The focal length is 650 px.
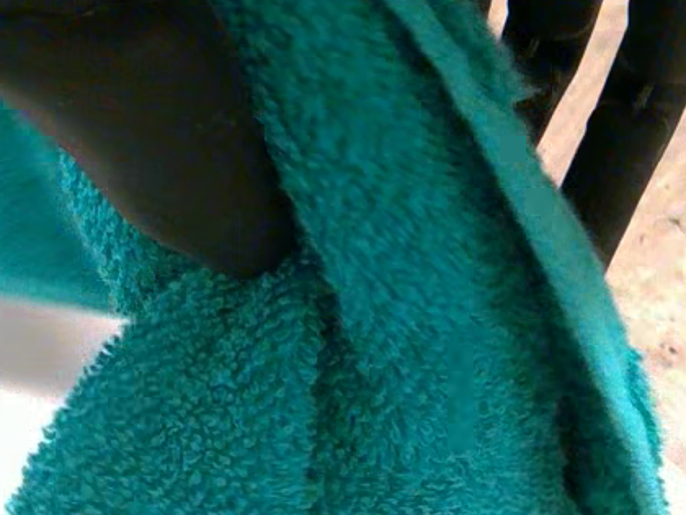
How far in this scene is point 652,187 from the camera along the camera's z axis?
582 millimetres

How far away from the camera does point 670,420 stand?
1.888 ft

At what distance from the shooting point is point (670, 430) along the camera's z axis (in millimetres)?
576

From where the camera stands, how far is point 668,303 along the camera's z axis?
575 mm

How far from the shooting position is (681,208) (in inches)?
22.29
